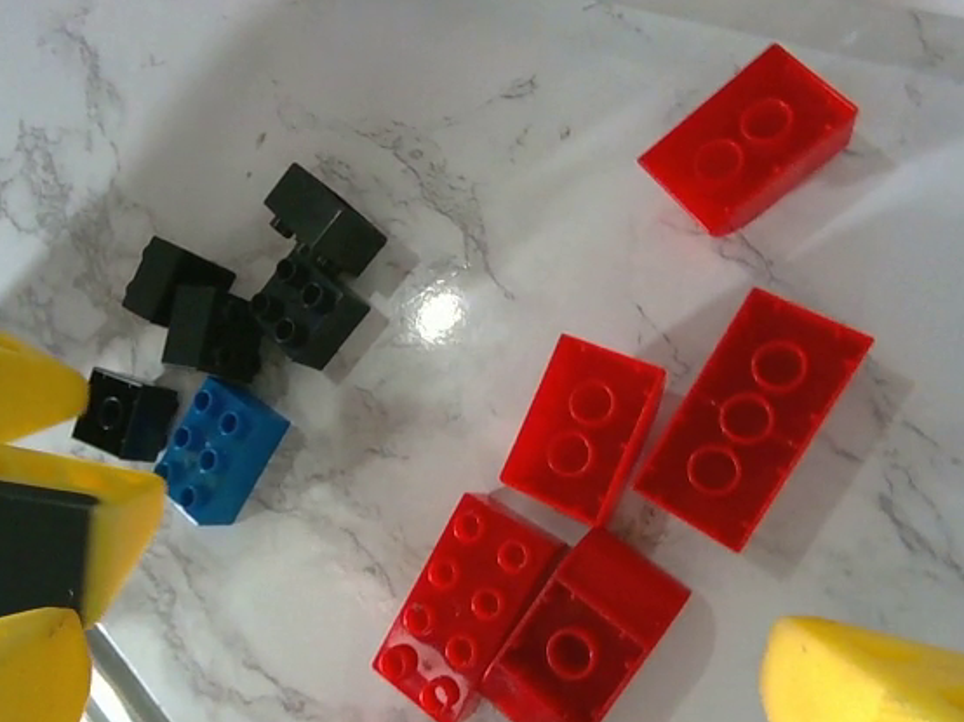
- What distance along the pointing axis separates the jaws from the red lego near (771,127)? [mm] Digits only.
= 133
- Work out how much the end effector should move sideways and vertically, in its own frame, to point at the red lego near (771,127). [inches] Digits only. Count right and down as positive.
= 3.8, -2.3
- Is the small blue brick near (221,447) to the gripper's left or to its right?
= left
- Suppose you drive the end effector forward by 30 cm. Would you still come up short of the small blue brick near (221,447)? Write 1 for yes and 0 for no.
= 0
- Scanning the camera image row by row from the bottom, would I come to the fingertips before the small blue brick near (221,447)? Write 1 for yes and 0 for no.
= 1
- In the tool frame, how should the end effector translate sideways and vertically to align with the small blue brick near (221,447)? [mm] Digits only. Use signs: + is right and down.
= -75, 54
